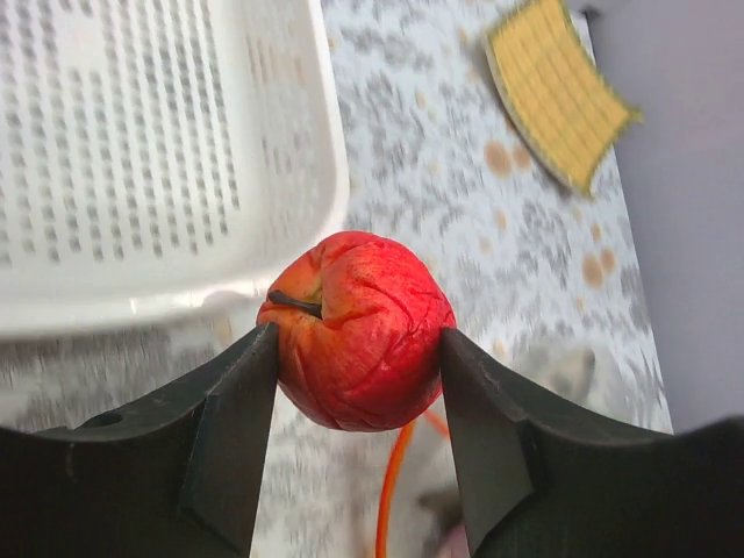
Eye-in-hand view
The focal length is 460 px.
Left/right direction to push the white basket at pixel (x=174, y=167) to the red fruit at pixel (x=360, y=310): right.
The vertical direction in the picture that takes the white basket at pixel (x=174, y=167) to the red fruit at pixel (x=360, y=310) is down.
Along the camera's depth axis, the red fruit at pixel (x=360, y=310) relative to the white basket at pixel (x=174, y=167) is closer.
